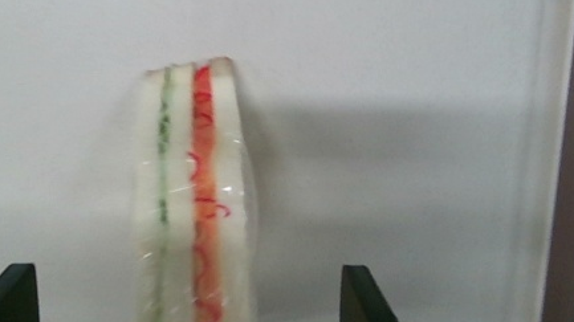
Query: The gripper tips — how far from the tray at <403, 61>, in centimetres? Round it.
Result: 17
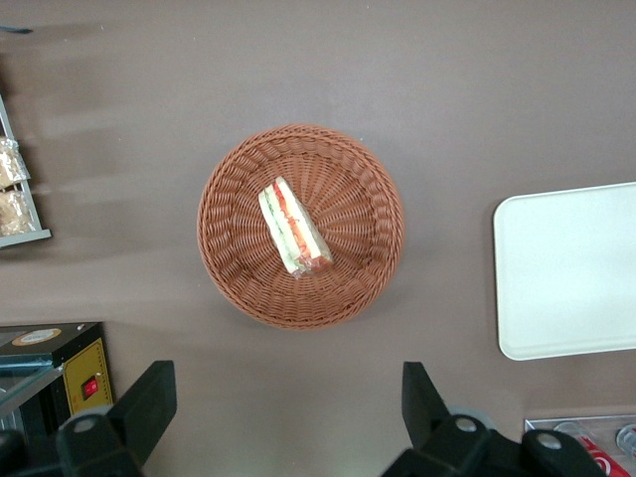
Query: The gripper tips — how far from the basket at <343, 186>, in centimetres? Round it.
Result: 43
